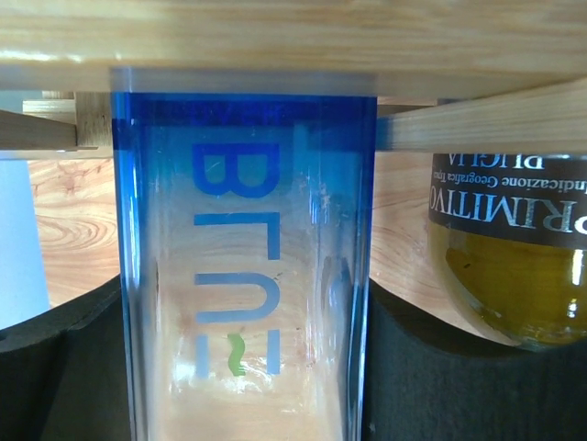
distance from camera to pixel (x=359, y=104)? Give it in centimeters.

8.9 centimeters.

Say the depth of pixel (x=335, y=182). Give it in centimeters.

9.3 centimeters.

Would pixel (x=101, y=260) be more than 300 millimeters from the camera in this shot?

Yes.

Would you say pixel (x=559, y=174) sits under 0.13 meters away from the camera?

Yes.

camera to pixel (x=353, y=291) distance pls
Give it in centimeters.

10.2 centimeters.

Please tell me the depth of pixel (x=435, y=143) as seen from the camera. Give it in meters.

0.081 meters.

